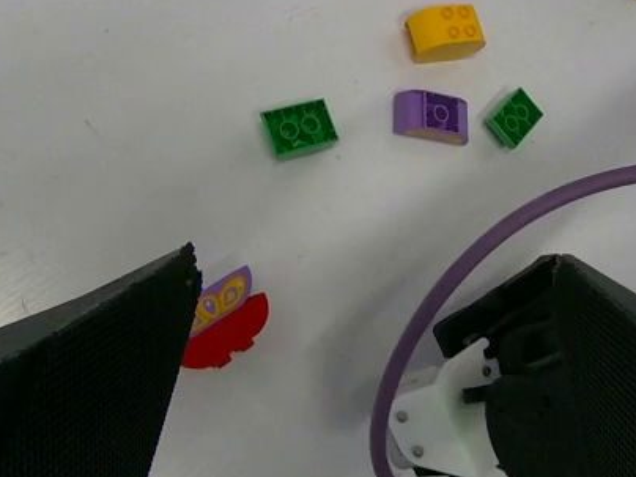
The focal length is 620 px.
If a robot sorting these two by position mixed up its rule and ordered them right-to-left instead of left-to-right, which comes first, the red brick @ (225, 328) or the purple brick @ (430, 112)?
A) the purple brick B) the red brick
A

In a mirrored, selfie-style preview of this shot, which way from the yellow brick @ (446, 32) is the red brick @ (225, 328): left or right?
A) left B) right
B

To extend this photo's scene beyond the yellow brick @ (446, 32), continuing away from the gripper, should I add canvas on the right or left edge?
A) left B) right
B

